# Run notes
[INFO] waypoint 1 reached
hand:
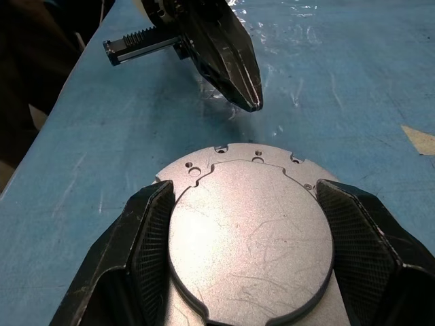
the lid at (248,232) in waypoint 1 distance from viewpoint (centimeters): 8.2
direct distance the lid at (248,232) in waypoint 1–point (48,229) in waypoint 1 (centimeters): 12.0
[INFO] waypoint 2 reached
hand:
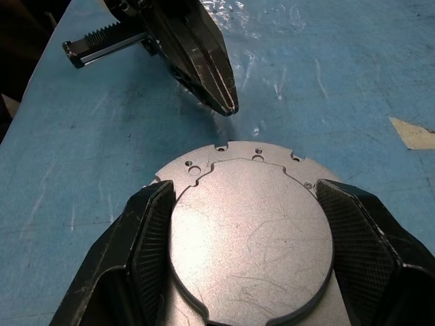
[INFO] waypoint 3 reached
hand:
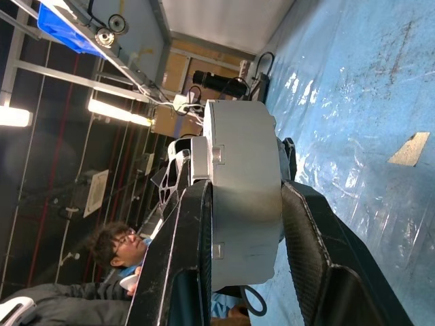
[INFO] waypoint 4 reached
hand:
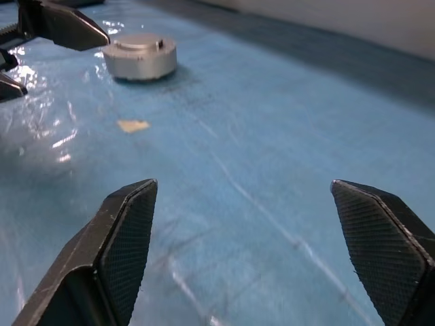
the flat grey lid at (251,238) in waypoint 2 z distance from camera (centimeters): 8.2
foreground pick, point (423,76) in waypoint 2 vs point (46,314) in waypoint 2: point (46,314) in waypoint 2
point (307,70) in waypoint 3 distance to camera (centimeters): 43.6
